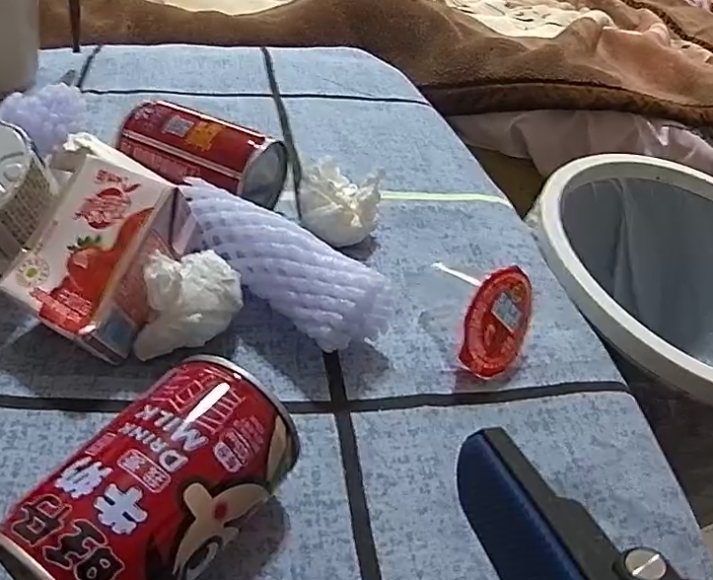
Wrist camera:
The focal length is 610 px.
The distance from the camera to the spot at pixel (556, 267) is 33 centimetres.
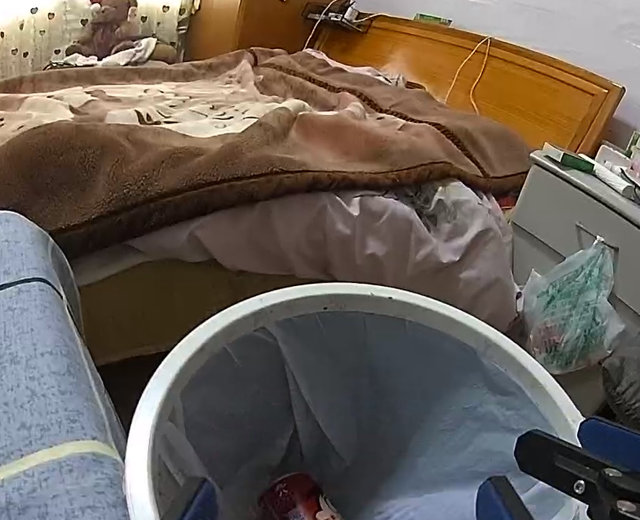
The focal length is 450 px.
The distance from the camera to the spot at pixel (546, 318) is 77 centimetres.
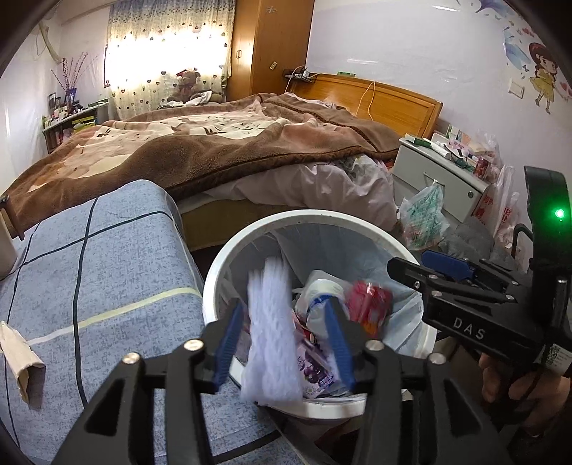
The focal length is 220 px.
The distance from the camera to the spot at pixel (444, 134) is 84 centimetres.
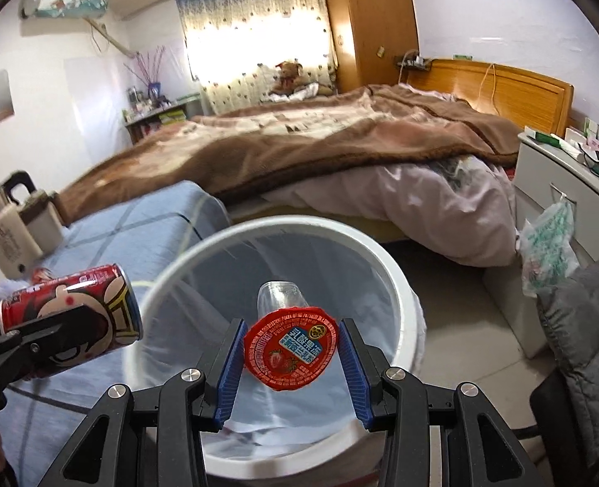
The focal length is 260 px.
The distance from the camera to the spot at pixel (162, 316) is 22 centimetres.
